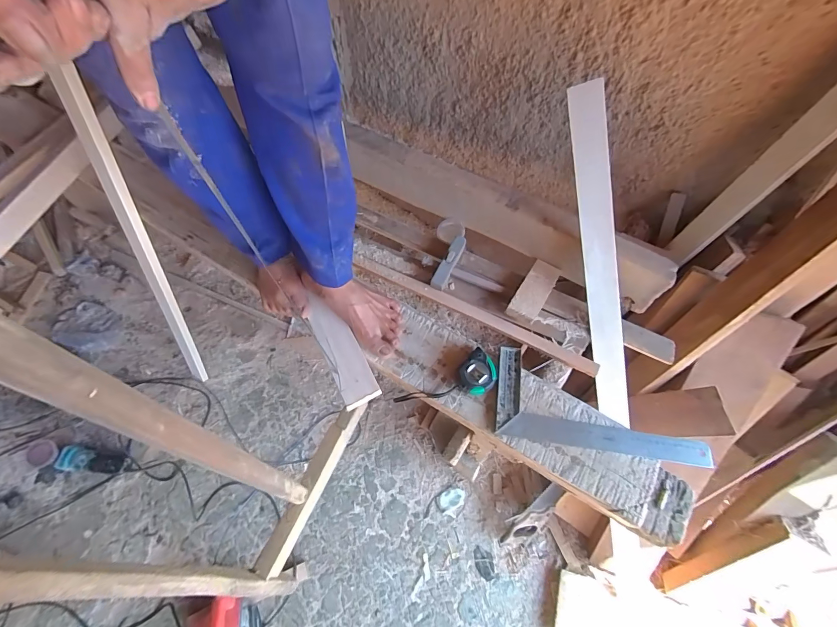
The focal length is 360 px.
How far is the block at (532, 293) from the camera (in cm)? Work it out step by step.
Opposite edges: (546, 263), (514, 317)
True span ~ 14.6 cm
Span in the image = sqrt((546 - 514)**2 + (317 - 263)**2) = 63 px
Depth = focal length * true span / span in the image = 360 * 14.6 / 63 = 83.4 cm
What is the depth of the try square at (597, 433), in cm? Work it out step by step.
Opposite edges: (498, 359), (713, 467)
True span ~ 42.6 cm
Span in the image = sqrt((713 - 498)**2 + (467 - 359)**2) = 241 px
Depth = focal length * true span / span in the image = 360 * 42.6 / 241 = 63.6 cm
